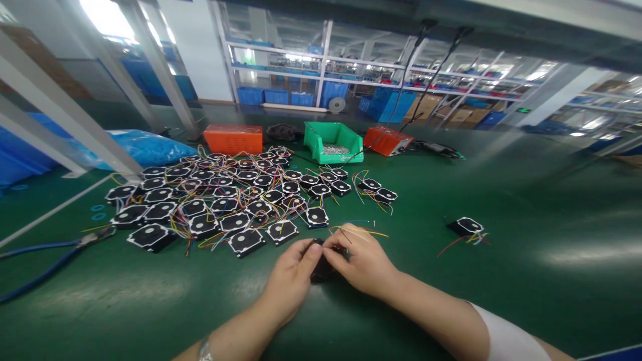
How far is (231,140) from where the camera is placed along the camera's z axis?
0.493m

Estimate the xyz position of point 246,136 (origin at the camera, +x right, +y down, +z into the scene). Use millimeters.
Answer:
(-209, -183, 492)

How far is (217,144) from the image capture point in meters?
0.500

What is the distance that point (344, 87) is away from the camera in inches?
156.25

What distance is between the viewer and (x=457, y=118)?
5.151m

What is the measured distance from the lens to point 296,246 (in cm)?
23.1

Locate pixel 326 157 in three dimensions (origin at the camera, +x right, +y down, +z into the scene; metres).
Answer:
(0.041, -0.095, 0.493)

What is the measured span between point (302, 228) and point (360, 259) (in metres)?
0.168

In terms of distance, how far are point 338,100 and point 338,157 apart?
13.948 feet

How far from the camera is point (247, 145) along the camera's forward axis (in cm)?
51.6

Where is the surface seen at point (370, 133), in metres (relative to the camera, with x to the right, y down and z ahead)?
(0.240, -0.264, 0.669)

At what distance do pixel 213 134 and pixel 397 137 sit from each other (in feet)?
2.080

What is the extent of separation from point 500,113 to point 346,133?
9.639m

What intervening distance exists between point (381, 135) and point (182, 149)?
0.701 m

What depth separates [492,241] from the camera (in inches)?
13.63

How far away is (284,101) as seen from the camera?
4166 mm

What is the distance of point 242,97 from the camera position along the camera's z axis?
13.671 feet

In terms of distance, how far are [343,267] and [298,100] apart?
196.31 inches
